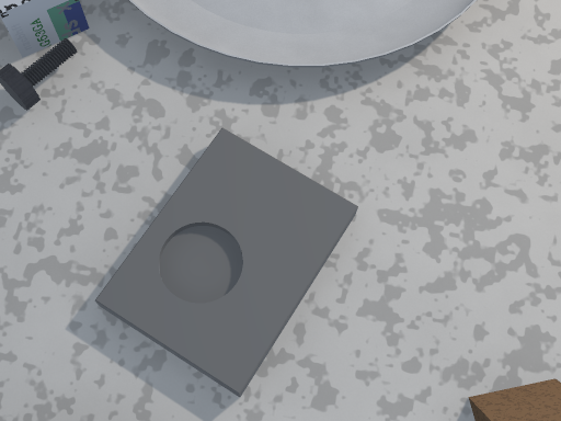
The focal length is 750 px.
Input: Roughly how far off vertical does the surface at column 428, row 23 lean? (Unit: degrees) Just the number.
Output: 64
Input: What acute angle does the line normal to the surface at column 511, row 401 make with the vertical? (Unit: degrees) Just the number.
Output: 61
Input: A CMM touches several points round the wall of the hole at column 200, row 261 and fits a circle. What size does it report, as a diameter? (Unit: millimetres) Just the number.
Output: 40
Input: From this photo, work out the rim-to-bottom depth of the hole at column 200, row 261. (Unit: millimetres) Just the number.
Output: 5
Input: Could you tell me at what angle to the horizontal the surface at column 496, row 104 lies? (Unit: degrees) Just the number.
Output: 0
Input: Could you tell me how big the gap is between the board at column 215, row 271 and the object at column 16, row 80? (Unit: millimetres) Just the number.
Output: 89
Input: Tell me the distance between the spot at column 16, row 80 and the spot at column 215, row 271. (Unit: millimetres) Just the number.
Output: 140
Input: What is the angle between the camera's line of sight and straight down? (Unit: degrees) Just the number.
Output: 21
